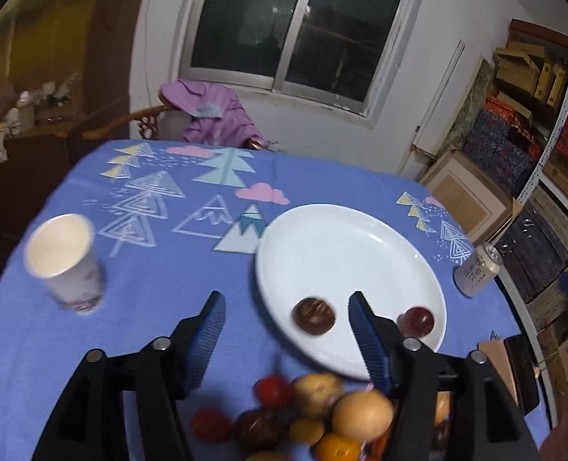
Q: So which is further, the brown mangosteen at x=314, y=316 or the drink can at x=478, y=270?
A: It would be the drink can.
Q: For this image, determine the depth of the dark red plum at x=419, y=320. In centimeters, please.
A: About 22.9 cm from the camera.
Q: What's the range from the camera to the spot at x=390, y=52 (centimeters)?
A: 102.6 cm or so.
